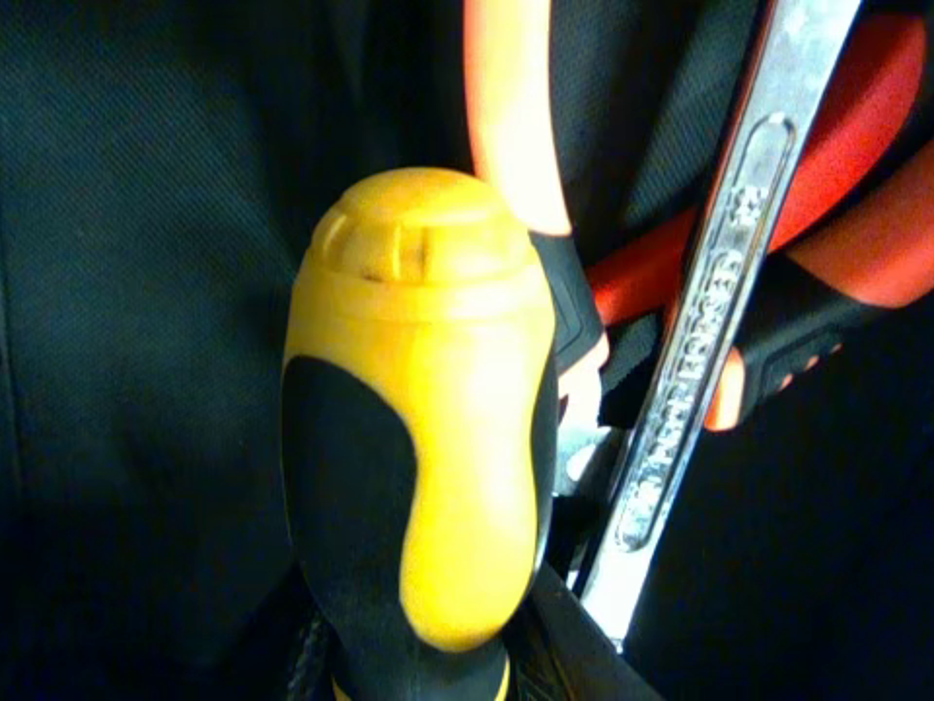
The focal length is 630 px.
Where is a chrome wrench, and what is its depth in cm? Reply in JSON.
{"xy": [781, 86], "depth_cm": 7.2}
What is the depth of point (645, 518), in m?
0.098
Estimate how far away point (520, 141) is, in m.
0.071
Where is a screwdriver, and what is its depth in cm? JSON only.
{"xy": [417, 367], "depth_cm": 5.8}
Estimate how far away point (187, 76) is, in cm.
9.6
